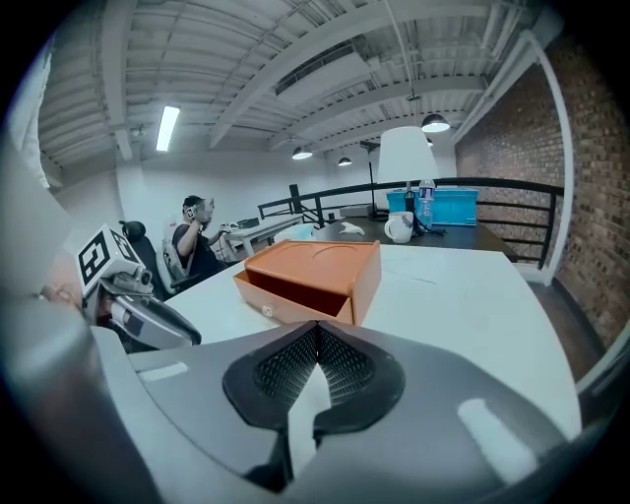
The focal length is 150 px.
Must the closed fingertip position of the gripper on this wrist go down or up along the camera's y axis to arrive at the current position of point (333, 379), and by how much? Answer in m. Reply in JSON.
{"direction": "down", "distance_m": 0.031}

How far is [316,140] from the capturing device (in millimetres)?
4437

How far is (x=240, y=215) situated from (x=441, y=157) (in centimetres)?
620.7

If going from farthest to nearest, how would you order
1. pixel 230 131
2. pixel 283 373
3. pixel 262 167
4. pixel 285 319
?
pixel 262 167 > pixel 230 131 > pixel 285 319 > pixel 283 373

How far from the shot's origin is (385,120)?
345.4 centimetres

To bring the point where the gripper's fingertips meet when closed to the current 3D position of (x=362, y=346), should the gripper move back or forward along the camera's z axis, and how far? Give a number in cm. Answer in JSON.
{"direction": "back", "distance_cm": 4.0}

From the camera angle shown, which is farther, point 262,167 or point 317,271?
point 262,167

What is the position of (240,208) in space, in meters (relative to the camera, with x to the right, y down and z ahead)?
(-2.035, -1.130, 3.680)

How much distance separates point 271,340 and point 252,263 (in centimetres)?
26.0

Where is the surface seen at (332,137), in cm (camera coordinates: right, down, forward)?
(53.9, -383.0, 433.1)

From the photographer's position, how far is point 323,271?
0.746ft

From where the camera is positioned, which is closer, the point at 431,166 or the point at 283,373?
the point at 283,373

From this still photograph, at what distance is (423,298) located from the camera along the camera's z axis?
209mm

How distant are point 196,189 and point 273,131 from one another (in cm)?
267.2

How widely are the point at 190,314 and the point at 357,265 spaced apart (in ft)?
1.254

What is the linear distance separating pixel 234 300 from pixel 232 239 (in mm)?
1301

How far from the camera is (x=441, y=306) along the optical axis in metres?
0.182

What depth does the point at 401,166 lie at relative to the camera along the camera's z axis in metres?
0.410

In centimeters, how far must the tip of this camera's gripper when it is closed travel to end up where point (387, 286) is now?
20.9

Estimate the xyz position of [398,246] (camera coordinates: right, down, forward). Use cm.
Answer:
(24.5, -1.1, 41.4)

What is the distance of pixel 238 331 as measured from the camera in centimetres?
22.1

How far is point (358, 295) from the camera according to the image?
17.9cm

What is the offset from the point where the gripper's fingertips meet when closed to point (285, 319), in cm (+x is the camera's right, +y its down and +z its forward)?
(-3.9, 5.2, 10.4)

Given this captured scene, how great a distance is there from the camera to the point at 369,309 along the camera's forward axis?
219 millimetres

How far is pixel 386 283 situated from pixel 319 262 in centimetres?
13.9

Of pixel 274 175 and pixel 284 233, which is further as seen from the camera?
pixel 274 175

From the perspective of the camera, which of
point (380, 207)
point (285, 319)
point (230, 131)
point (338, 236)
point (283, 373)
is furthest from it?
point (230, 131)
